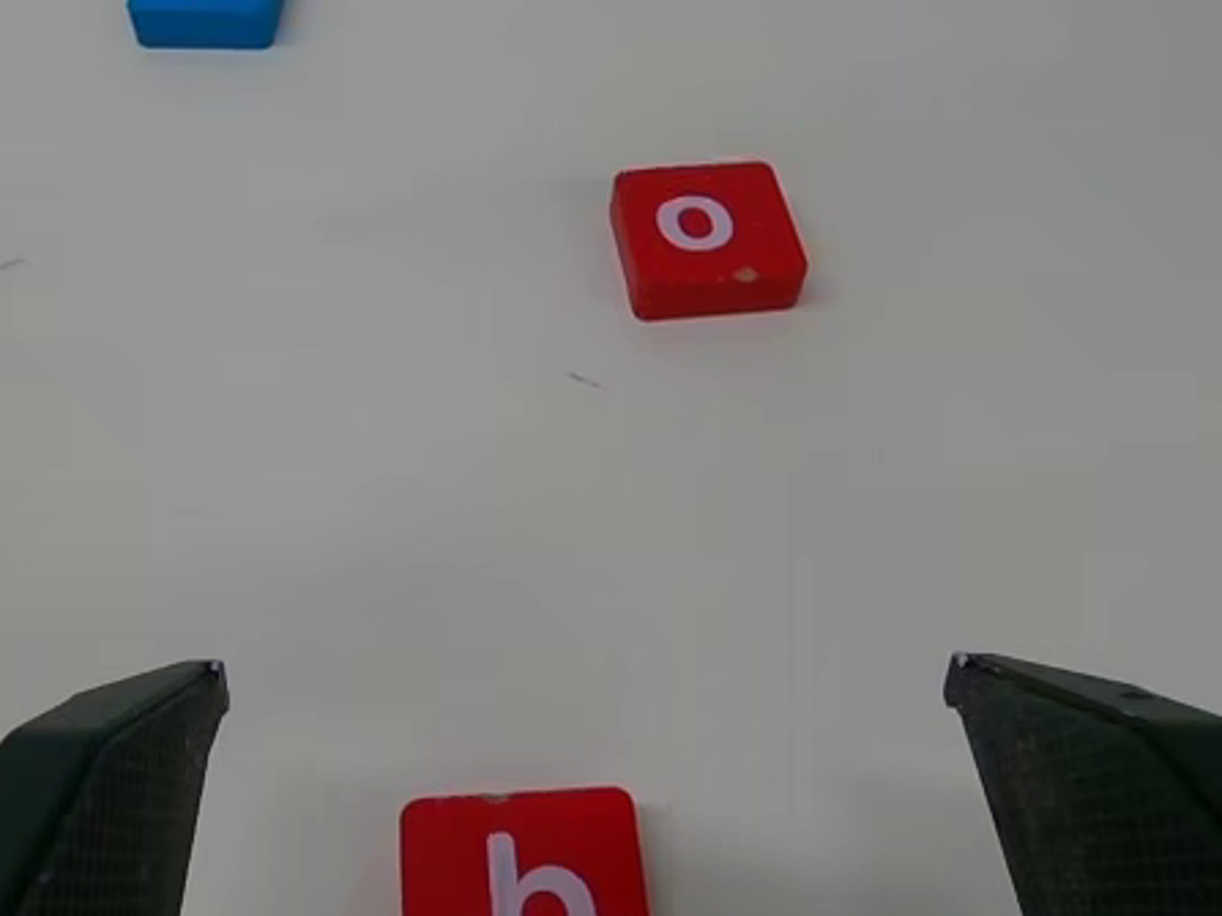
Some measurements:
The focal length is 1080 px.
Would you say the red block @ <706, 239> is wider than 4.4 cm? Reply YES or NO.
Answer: NO
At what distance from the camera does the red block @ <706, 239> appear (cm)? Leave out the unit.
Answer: 19.0
